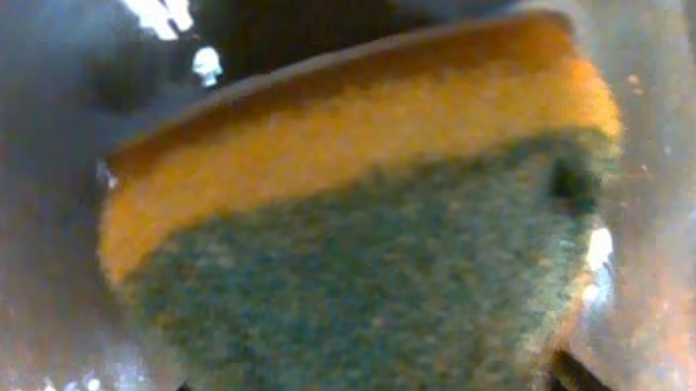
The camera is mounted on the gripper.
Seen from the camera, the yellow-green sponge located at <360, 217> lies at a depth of 62 mm.
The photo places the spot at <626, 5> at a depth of 80 mm.
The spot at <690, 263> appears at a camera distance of 102 mm.
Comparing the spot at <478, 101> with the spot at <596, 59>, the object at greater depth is the spot at <596, 59>.
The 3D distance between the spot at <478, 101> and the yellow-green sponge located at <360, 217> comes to 16 mm.
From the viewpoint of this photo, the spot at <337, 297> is 66 mm away.
